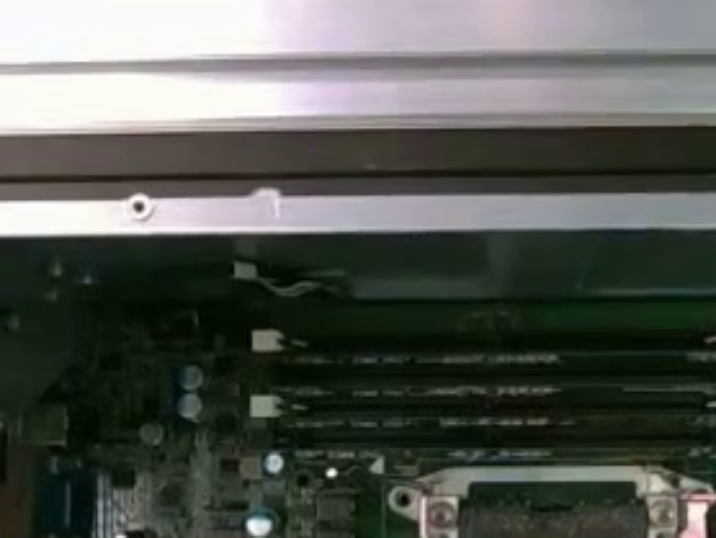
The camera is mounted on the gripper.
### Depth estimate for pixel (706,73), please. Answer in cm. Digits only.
35.5

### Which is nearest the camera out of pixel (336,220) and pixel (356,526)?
pixel (336,220)

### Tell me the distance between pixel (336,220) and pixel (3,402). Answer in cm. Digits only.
13.1

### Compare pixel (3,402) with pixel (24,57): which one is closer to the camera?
pixel (3,402)

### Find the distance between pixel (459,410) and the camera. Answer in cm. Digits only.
32.3

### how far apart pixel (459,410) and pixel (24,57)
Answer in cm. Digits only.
20.3

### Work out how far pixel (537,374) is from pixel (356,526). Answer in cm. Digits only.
7.5

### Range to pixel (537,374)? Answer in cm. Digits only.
32.1

